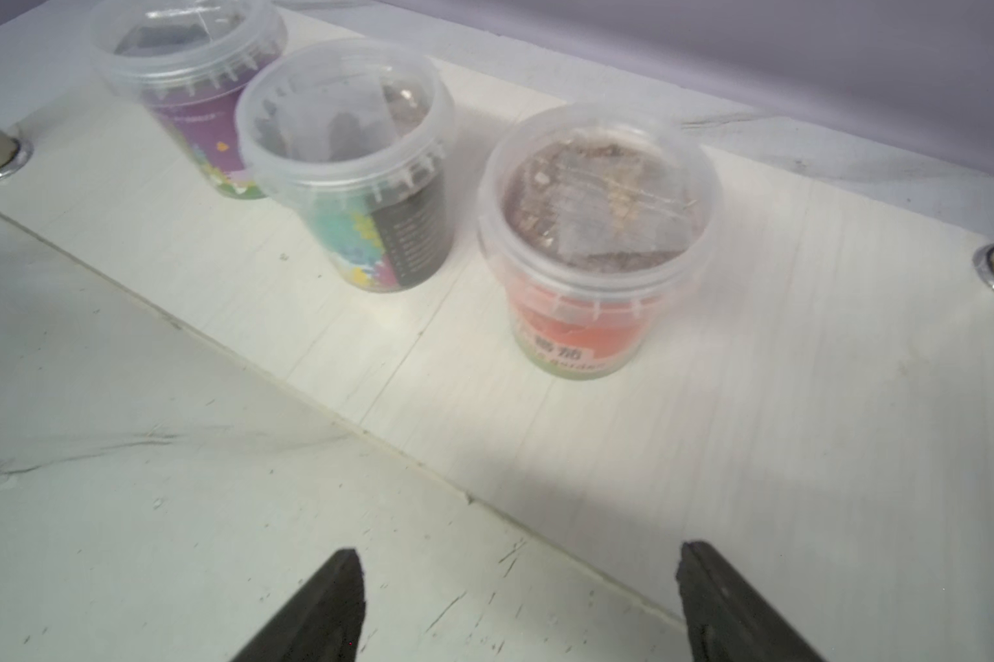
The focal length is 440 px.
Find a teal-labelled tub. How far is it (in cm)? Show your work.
Position in the image: (348, 163)
Endpoints: (247, 165), (445, 165)
Size in the image = 445 - 247 = 198 px
Real size ≈ 5.9 cm
Depth = focal length × real size / size in the image = 440 × 5.9 / 198 = 13.1 cm
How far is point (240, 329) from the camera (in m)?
0.176
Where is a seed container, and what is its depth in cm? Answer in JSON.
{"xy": [596, 244], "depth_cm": 12.1}
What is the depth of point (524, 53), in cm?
39.0
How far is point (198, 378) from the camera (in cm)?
23.5
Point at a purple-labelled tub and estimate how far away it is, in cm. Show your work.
Position in the image: (186, 55)
Endpoints: (160, 122), (271, 3)
Size in the image = √((271 - 160)² + (122 - 3)²) = 163 px
Real size ≈ 6.2 cm
Depth = focal length × real size / size in the image = 440 × 6.2 / 163 = 16.7 cm
